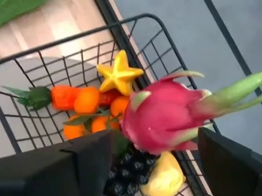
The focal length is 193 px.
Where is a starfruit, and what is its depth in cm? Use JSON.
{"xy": [118, 72], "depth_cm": 24.9}
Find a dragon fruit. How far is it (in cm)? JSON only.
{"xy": [165, 115], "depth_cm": 17.2}
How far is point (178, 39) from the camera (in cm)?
129.7
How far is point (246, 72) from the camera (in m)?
1.41
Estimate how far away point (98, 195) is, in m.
0.08
